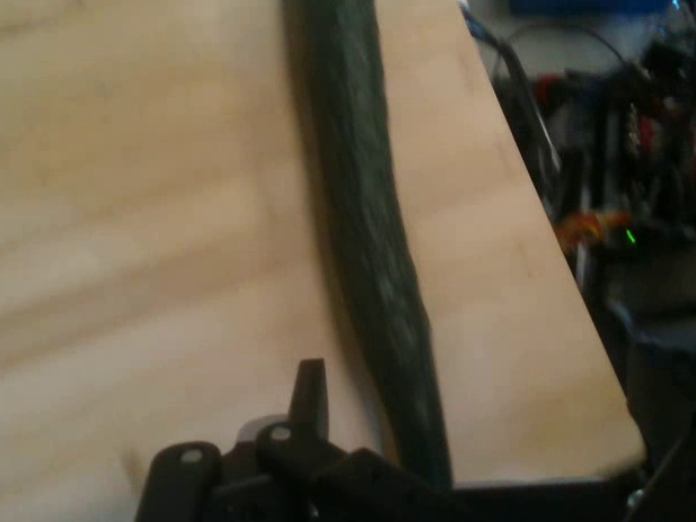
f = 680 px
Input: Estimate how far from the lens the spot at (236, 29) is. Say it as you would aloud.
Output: Thirteen inches.
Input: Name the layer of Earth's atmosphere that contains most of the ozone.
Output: Most of the ozone is in the stratosphere.
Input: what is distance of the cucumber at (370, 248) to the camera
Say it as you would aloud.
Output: Twelve inches.
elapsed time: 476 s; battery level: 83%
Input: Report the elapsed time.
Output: The elapsed time is 476 seconds.
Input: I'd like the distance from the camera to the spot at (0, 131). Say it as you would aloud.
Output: Twelve inches.
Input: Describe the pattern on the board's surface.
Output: The board has pale wood grain with soft, darker tan bands.
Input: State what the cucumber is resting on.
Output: The cucumber is resting on a light wooden board.
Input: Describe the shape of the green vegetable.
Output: It is long and roughly cylindrical, with a slight curve.
